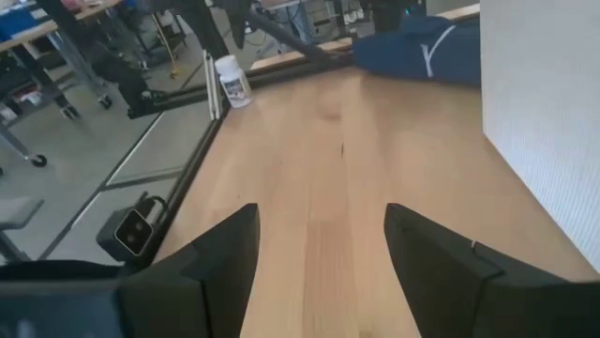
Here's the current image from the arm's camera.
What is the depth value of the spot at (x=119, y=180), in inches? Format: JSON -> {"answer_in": 83.1}
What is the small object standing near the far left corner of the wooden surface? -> A white bottle with a label
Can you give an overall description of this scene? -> A gripper's two dark fingers reach over a light wooden tabletop with a dark frame along its edge. A small white bottle and a dark blue item sit toward the far end, and a pale upright panel stands on the right. Behind the table is a workspace with a grey floor and other wheeled furniture.
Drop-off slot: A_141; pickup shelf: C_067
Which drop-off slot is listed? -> A_141
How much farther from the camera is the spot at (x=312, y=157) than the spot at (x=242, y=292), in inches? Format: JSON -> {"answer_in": 13.3}
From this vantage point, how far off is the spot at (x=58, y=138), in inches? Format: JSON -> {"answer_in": 132.1}
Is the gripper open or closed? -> The gripper is open.
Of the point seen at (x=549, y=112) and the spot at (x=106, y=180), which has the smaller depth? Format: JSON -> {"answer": "point seen at (x=549, y=112)"}
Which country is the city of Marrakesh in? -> Marrakesh is in Morocco.
